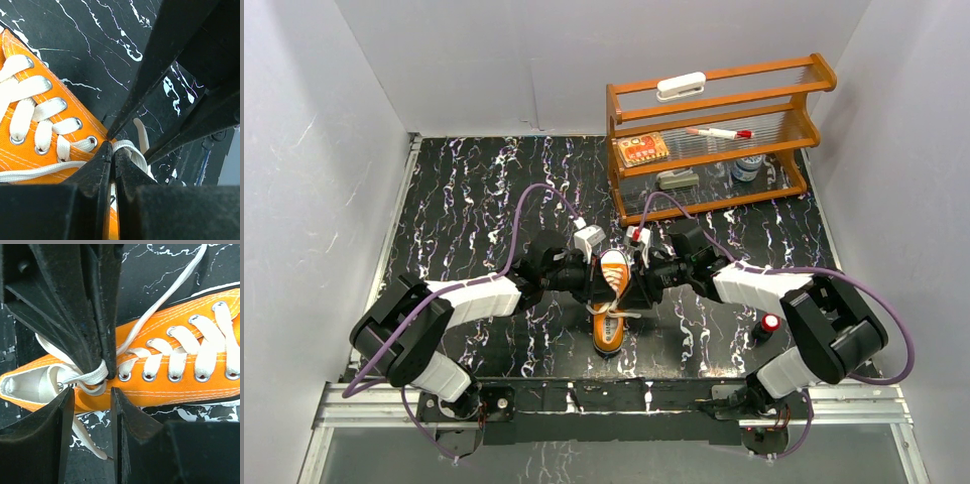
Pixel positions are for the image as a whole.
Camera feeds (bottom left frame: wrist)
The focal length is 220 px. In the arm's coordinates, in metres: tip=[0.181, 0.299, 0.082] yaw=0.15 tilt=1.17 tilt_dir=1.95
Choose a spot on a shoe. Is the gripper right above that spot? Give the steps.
Shoe: pixel (200, 379)
Spot straight below the gripper: (100, 393)
Error right in the picture ≈ 0.069 m
Error up in the picture ≈ 0.006 m
Picture right, in the arm's axes = (cos(yaw), sin(yaw)) = (cos(0.15), sin(0.15)) = (0.989, 0.149)
Picture up, in the arm's axes = (-sin(yaw), cos(yaw)) = (-0.149, 0.989)
Move = error right * picture right + error up * picture up = 0.069 * (0.989, 0.149) + 0.006 * (-0.149, 0.989) = (0.067, 0.016) m
New position = tip + move = (0.181, 0.299) + (0.067, 0.016) = (0.248, 0.315) m
Distance to move = sqrt(0.067^2 + 0.016^2) = 0.069 m
Lined up (within 0.02 m)? 0.069 >= 0.02, so no
